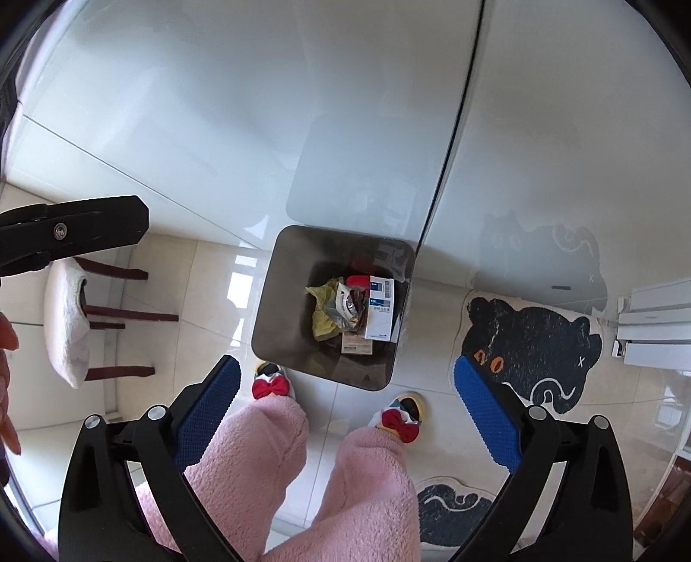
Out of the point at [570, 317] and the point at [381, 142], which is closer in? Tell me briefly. The point at [381, 142] sits closer.
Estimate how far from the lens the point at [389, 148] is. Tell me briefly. About 6.0 inches from the camera.
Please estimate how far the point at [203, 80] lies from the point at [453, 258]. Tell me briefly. Close to 14.7 inches.
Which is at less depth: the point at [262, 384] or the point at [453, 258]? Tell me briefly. The point at [453, 258], I think.
